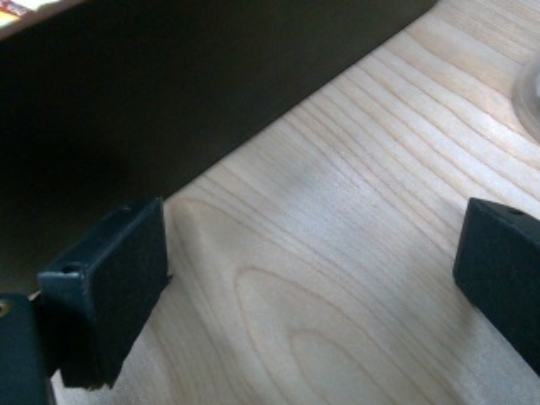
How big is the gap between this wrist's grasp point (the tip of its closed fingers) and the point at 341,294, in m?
0.024

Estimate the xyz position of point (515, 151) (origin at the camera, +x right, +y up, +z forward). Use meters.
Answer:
(0.081, 0.017, 0.120)

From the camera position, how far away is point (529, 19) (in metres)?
0.150

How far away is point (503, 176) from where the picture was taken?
11.5cm

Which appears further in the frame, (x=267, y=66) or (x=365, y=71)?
(x=365, y=71)

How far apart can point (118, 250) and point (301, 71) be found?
0.078 meters

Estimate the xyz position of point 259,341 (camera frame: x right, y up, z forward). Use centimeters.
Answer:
(-0.3, -3.6, 9.4)

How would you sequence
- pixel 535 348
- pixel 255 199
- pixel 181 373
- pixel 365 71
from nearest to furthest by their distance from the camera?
pixel 535 348 < pixel 181 373 < pixel 255 199 < pixel 365 71

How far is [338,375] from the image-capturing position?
9.0 cm

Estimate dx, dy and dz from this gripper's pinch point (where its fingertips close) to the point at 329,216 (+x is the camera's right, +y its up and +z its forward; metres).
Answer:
(0.008, 0.002, -0.002)

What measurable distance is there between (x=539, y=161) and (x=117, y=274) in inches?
5.07

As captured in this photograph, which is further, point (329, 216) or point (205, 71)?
point (329, 216)

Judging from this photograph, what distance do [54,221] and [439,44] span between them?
0.147 meters

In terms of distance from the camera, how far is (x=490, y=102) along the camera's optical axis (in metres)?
0.129

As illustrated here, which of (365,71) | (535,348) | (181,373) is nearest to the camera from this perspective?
(535,348)

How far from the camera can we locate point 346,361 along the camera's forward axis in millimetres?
91

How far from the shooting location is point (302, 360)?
92 millimetres

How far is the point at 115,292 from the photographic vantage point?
66 mm

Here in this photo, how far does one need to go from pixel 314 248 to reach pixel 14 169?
73 mm

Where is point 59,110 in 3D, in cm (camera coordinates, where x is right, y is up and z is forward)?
(-3.8, 1.7, 6.6)

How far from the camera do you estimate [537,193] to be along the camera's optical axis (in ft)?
0.367

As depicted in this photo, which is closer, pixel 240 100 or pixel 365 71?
pixel 240 100

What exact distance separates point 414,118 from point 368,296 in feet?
0.214

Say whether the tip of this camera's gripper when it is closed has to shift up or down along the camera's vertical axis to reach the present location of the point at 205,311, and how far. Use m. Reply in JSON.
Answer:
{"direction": "down", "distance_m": 0.022}

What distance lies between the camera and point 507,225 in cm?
7.3

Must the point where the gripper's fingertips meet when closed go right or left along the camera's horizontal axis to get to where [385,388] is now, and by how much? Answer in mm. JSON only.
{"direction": "right", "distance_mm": 18}

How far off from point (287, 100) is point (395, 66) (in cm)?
4.9
